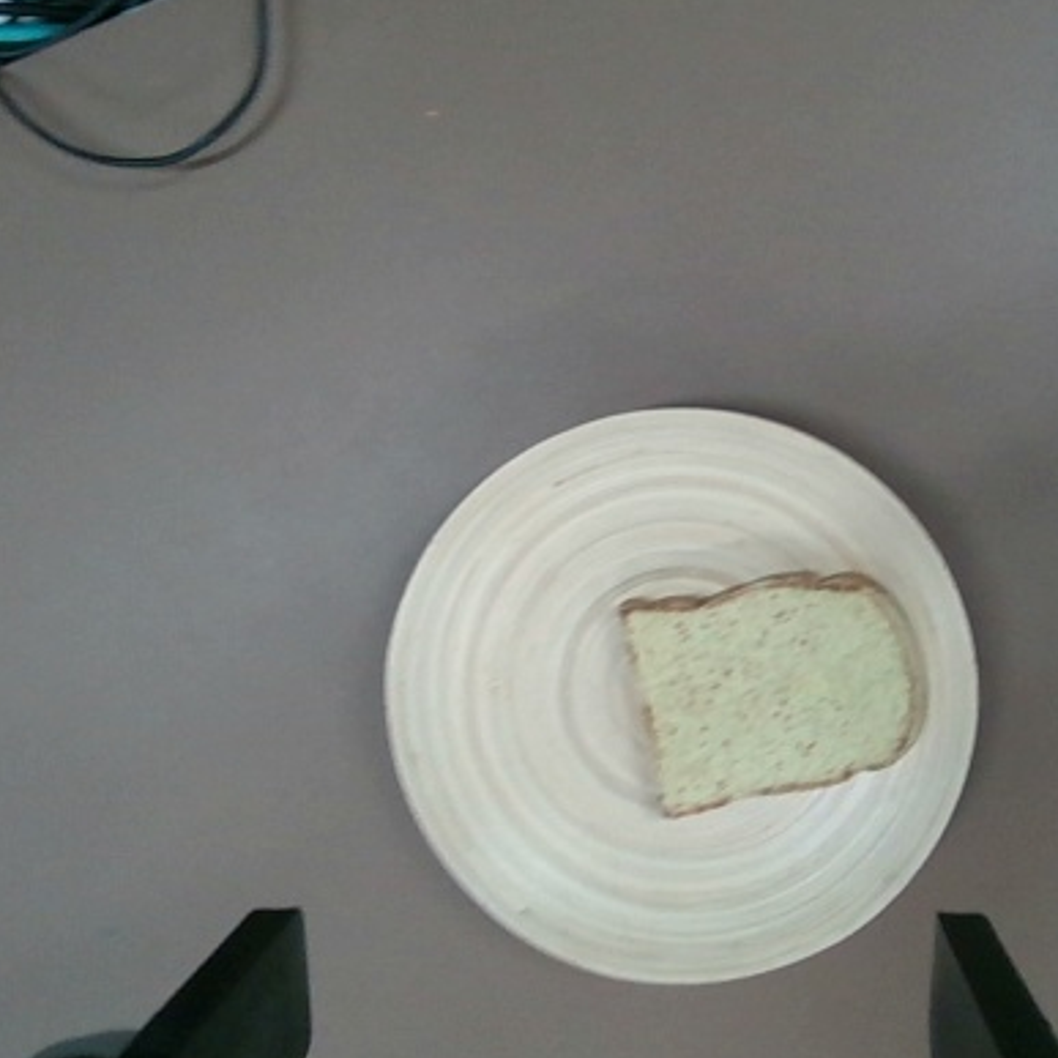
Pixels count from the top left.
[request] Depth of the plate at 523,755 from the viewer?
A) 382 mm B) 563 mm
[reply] B) 563 mm
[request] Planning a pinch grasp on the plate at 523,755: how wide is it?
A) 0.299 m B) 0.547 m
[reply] A) 0.299 m
